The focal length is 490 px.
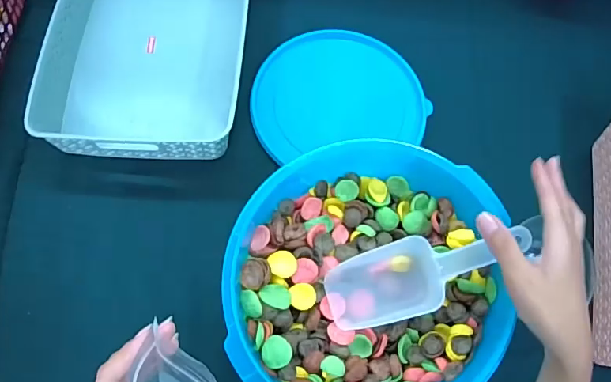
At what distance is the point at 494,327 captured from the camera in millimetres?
330

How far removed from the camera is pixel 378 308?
0.355m

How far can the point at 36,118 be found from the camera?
1.491ft

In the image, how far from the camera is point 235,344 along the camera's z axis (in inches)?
12.00

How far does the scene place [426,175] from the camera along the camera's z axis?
1.224 ft

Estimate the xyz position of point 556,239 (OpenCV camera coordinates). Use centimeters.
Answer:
(16.5, 3.2, 28.8)

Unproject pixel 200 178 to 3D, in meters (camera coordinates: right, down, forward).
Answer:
(-0.115, -0.013, 0.524)

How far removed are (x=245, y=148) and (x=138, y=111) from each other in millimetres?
133

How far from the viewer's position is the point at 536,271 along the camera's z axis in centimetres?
27.9

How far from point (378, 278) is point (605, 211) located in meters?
0.340

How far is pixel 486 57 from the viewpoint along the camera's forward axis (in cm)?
60.6

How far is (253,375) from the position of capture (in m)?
0.298

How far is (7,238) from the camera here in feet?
1.574

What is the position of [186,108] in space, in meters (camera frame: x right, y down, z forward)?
(-0.135, -0.095, 0.538)

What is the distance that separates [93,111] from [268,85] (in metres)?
0.211
